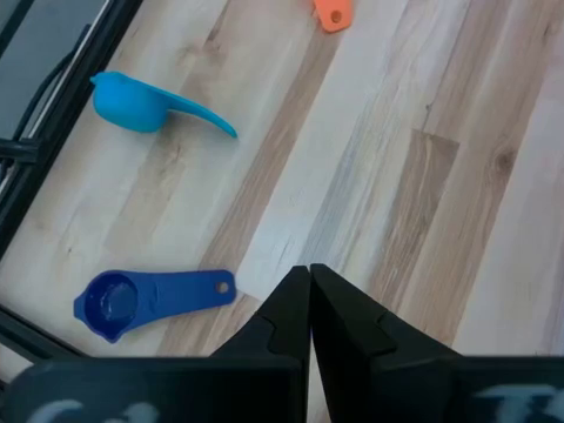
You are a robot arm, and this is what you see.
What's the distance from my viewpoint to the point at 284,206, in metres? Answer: about 0.333m
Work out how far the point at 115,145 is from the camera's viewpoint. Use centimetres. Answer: about 37.6cm
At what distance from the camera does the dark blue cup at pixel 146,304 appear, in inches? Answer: about 12.1in
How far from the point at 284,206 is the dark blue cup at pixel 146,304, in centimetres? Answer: about 14.2cm
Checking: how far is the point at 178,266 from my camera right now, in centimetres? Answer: about 33.5cm
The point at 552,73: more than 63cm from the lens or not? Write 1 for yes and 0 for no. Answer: 0
